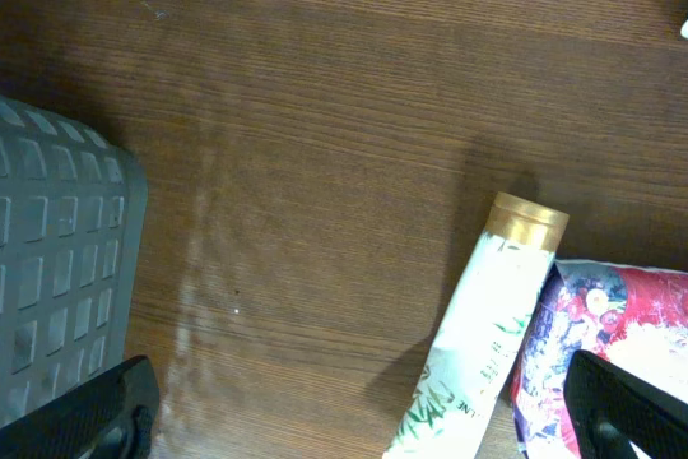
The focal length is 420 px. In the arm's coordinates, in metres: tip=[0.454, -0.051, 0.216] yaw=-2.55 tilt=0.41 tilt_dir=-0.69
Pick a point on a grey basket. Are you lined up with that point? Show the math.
Grey basket: at (50, 185)
Going straight down, the gripper lands at: (398, 258)
Offset right in the picture ≈ -0.183 m
Offset up in the picture ≈ 0.048 m
Picture right, in the arm's axes = (cos(yaw), sin(yaw)) = (cos(-2.55), sin(-2.55)) = (-0.830, -0.558)
Picture up, in the arm's axes = (-sin(yaw), cos(yaw)) = (0.558, -0.830)
Move = offset right × picture right + offset up × picture up = -0.183 × (-0.830, -0.558) + 0.048 × (0.558, -0.830) = (0.179, 0.062) m
New position = tip + move = (0.454, -0.051) + (0.179, 0.062) = (0.633, 0.011) m
Distance to move = √(0.179² + 0.062²) = 0.189 m
Lined up (within 0.02 m)? 0.189 ≥ 0.02, so no
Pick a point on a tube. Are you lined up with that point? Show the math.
Tube: at (480, 333)
Going straight down, the gripper lands at: (398, 258)
Offset right in the picture ≈ 0.057 m
Offset up in the picture ≈ -0.044 m
Picture right, in the arm's axes = (cos(yaw), sin(yaw)) = (cos(-2.55), sin(-2.55)) = (-0.830, -0.558)
Picture up, in the arm's axes = (-sin(yaw), cos(yaw)) = (0.558, -0.830)
Move = offset right × picture right + offset up × picture up = 0.057 × (-0.830, -0.558) + (-0.044) × (0.558, -0.830) = (-0.072, 0.005) m
New position = tip + move = (0.454, -0.051) + (-0.072, 0.005) = (0.382, -0.046) m
Distance to move = √((-0.072)² + 0.005²) = 0.072 m
Lined up (within 0.02 m)? 0.072 ≥ 0.02, so no
